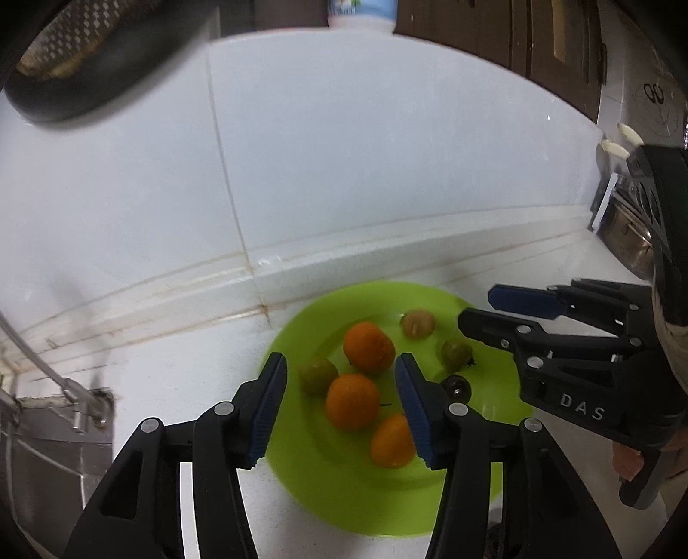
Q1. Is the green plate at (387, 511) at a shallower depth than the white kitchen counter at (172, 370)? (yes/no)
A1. Yes.

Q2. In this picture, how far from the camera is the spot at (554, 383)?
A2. ~7.0 centimetres.

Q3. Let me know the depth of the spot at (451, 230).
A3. ~28.4 centimetres.

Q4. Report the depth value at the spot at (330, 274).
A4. ~26.3 centimetres.

